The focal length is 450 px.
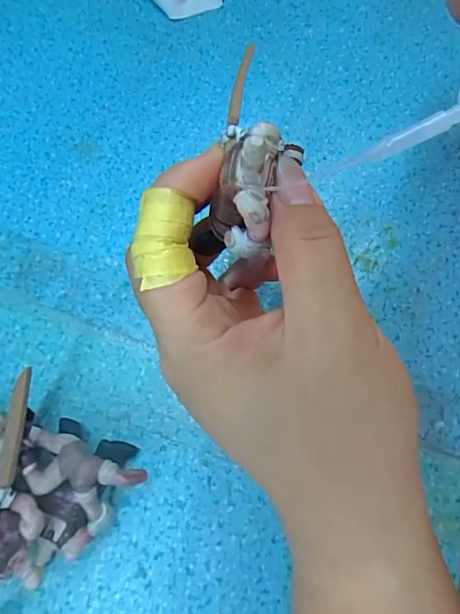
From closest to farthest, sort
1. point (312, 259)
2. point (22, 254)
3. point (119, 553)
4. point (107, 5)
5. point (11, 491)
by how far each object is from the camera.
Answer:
point (312, 259) < point (11, 491) < point (119, 553) < point (22, 254) < point (107, 5)

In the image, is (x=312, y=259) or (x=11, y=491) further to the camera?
(x=11, y=491)

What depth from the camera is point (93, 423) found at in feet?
0.77

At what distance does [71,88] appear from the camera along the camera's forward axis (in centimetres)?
26.9

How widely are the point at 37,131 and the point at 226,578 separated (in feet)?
0.85

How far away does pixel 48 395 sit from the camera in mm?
238

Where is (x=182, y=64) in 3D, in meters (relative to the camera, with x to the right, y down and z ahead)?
(-0.031, -0.157, 0.267)

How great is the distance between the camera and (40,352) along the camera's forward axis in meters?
0.24

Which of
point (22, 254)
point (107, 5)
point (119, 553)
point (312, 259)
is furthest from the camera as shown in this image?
point (107, 5)

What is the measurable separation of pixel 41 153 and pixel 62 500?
18.6 cm

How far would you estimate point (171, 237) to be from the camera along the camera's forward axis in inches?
5.14

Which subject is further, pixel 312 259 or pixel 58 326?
pixel 58 326

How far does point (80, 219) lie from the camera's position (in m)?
0.25

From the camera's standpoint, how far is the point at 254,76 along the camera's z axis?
0.857 ft

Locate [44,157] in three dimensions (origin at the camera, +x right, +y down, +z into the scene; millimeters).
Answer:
(-112, -92, 261)

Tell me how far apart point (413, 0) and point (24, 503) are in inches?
13.92

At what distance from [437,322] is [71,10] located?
12.00 inches

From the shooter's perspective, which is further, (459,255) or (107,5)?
(107,5)

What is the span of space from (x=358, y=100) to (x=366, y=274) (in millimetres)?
110

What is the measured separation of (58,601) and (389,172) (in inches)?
10.36

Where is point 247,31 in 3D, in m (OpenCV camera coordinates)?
(0.011, -0.182, 0.268)

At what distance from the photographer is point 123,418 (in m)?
0.23

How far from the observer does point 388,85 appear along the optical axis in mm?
256
